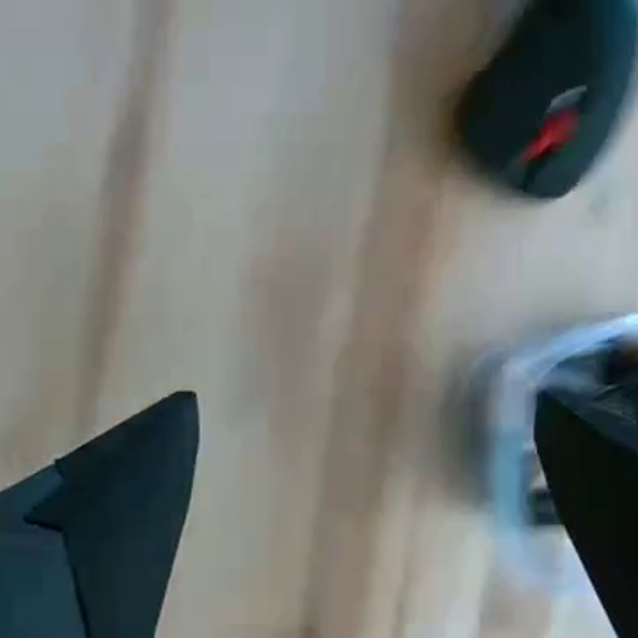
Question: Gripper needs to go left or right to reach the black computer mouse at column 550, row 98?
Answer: Right.

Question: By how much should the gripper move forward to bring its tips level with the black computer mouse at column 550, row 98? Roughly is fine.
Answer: 12 cm.

